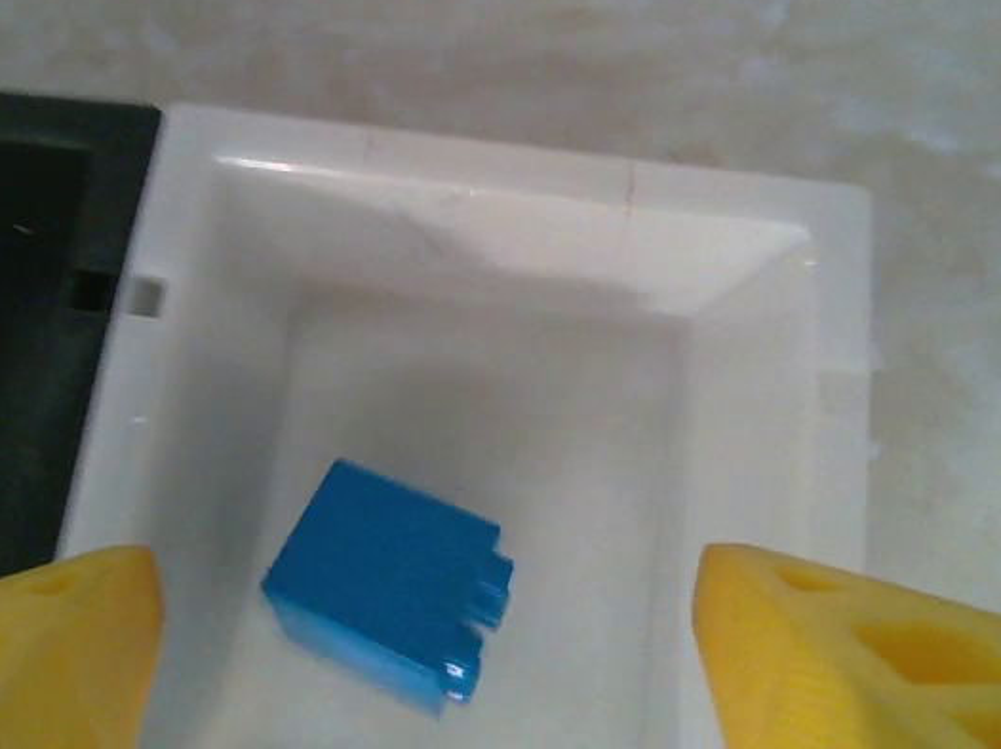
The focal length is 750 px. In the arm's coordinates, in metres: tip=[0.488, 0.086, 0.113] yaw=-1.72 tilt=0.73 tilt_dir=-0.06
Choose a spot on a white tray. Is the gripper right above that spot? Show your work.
White tray: pixel (608, 354)
Where the gripper would land: (453, 554)
Error right in the picture: about 0.039 m
Error up in the picture: about 0.046 m
Picture right, in the arm's axes = (cos(yaw), sin(yaw)) = (cos(-1.72), sin(-1.72)) = (-0.149, -0.989)
Picture up, in the arm's axes = (-sin(yaw), cos(yaw)) = (0.989, -0.149)
Move = error right * picture right + error up * picture up = 0.039 * (-0.149, -0.989) + 0.046 * (0.989, -0.149) = (0.040, -0.045) m
Target = tip + move = (0.488, 0.086) + (0.040, -0.045) = (0.528, 0.041) m
Length of the move = sqrt(0.040^2 + (-0.045)^2) = 0.060 m
Lined up (within 0.02 m)? 0.060 >= 0.02, so no
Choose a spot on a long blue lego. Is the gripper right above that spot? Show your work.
Long blue lego: pixel (383, 578)
Where the gripper would land: (453, 554)
Error right in the picture: about -0.015 m
Error up in the picture: about -0.004 m
Picture right, in the arm's axes = (cos(yaw), sin(yaw)) = (cos(-1.72), sin(-1.72)) = (-0.149, -0.989)
Picture up, in the arm's axes = (-sin(yaw), cos(yaw)) = (0.989, -0.149)
Move = error right * picture right + error up * picture up = -0.015 * (-0.149, -0.989) + (-0.004) * (0.989, -0.149) = (-0.002, 0.015) m
Target = tip + move = (0.488, 0.086) + (-0.002, 0.015) = (0.486, 0.101) m
Length of the move = sqrt((-0.002)^2 + 0.015^2) = 0.015 m
Lined up (within 0.02 m)? 0.015 < 0.02, so yes
